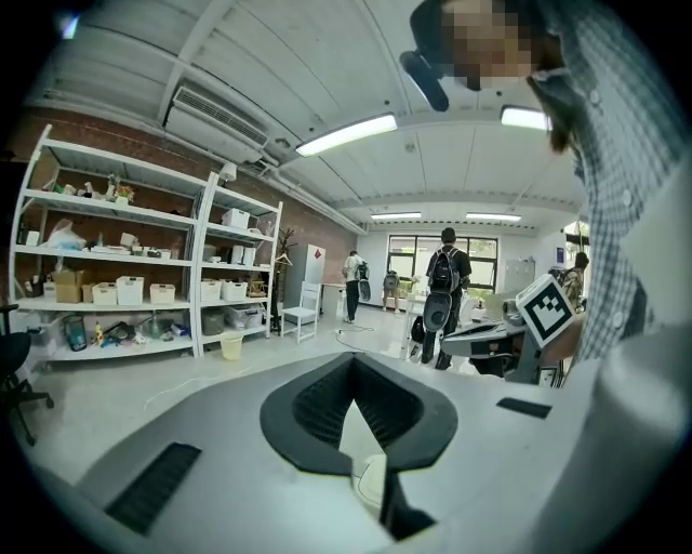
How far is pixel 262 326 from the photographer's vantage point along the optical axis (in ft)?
6.92

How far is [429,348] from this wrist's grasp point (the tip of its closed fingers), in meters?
2.17

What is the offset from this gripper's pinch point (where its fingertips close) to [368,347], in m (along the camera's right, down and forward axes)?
(0.249, 0.998, 2.165)

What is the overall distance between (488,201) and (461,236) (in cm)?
218.5

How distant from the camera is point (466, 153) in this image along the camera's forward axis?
165.3 centimetres

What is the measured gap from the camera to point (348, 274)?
11.482ft

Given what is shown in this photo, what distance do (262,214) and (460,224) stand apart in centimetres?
503.2

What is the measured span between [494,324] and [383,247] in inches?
211.45

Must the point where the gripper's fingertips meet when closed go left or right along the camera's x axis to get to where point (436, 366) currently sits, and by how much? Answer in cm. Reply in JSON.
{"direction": "right", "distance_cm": 103.9}

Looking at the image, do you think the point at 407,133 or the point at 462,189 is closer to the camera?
the point at 407,133

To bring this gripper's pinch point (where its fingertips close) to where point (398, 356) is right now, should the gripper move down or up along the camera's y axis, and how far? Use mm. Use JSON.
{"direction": "down", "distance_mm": 1039}

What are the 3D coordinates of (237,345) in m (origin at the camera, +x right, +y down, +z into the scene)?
(-1.236, 0.762, 1.503)

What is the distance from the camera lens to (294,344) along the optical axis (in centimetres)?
210.0

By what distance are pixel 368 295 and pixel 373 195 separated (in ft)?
7.33

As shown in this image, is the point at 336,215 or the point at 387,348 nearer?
the point at 387,348

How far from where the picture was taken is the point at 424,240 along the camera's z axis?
4971 mm

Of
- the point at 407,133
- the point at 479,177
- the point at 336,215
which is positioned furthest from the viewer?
the point at 336,215

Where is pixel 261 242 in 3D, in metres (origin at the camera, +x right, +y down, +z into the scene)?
(-1.369, -0.509, 2.303)

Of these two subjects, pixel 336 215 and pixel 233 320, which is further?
pixel 336 215

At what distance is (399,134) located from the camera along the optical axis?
165.0 cm

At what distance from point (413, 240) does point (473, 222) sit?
190.9 centimetres

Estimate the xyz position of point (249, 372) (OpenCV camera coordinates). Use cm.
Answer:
(-98.3, 94.0, 130.6)

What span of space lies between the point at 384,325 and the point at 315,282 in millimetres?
1777

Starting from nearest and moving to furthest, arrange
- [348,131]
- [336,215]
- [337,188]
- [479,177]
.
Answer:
1. [348,131]
2. [479,177]
3. [337,188]
4. [336,215]

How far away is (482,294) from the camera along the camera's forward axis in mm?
4135

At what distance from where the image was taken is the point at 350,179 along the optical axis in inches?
112.76

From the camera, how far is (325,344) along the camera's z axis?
2.25 meters
